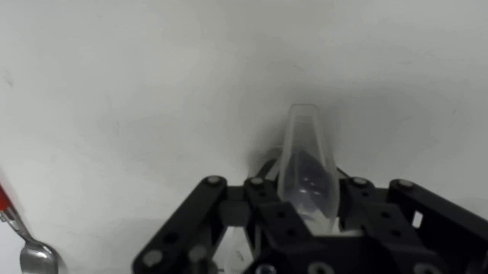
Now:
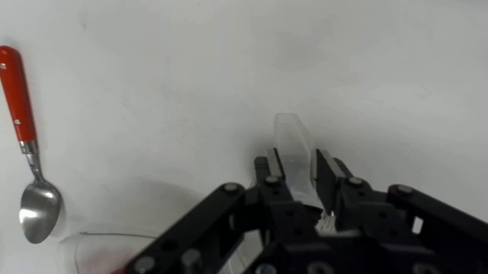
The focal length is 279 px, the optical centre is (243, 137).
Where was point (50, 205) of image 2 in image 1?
[46, 264]
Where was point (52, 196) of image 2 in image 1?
[45, 255]
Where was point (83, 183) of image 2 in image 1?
[72, 236]
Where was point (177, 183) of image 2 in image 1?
[162, 217]
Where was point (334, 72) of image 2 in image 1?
[294, 64]
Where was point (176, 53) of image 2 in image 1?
[114, 88]
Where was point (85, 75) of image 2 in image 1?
[32, 133]
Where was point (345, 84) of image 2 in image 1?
[311, 75]
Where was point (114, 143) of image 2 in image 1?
[86, 192]
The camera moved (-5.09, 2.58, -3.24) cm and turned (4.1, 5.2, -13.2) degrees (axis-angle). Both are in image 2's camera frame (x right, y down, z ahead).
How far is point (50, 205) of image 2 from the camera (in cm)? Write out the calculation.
In image 1: (46, 264)
Lens distortion: small
With the camera's turn undone = (46, 264) rotated by (-4.1, -5.2, 13.2) degrees = (-32, 242)
Disparity in x = -32 - 50 = -82 px
Pixels from centre = -32 - 243 = -275 px
Depth = (focal length * move right - pixels from centre * move ahead) / disparity = (279 * (-5.09) - (-275) * (-3.24)) / (-82) = (-1420.11 - 891) / (-82) = -2311.11 / (-82) = 28.2 cm
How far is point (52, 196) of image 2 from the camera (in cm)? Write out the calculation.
In image 1: (45, 255)
Lens distortion: small
With the camera's turn undone = (45, 255) rotated by (-4.1, -5.2, 13.2) degrees = (-30, 232)
Disparity in x = -30 - 52 = -82 px
Pixels from centre = -30 - 243 = -273 px
Depth = (focal length * move right - pixels from centre * move ahead) / disparity = (279 * (-5.09) - (-273) * (-3.24)) / (-82) = (-1420.11 - 884.52) / (-82) = -2304.63 / (-82) = 28.1 cm
